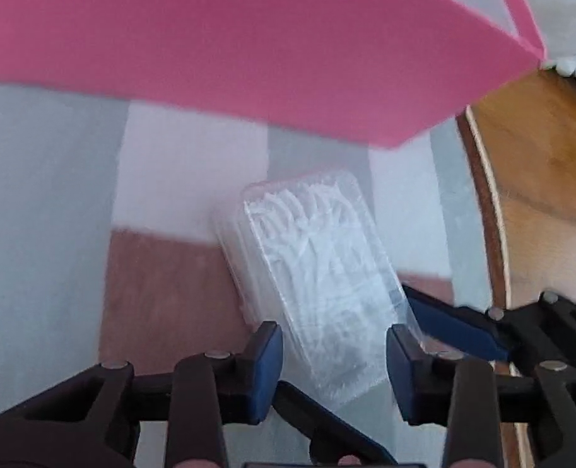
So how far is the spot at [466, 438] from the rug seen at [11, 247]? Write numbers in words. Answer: Fifteen centimetres.
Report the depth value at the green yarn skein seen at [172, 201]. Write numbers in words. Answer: Not in this picture.
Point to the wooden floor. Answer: [568, 189]
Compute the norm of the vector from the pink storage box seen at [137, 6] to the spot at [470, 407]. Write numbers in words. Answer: Fifteen centimetres.
